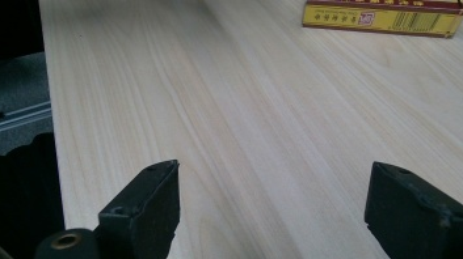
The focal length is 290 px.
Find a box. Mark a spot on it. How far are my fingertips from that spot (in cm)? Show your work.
Where the fingertips would meet: pixel (267, 173), depth ≈ 11.2 cm
Box: pixel (416, 17), depth ≈ 22.1 cm
Ahead = object depth - fingertip depth = 22.1 - 11.2 = 10.9 cm
Right of the fingertips ≈ 12.5 cm
Down from the fingertips ≈ -11.6 cm
Straight-line distance = sqrt(ahead^2 + right^2 + down^2) = sqrt(10.9^2 + 12.5^2 + (-11.6)^2) = 20.2 cm
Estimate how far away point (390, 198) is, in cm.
8.5
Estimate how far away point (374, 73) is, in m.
0.21
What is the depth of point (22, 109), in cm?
102.5
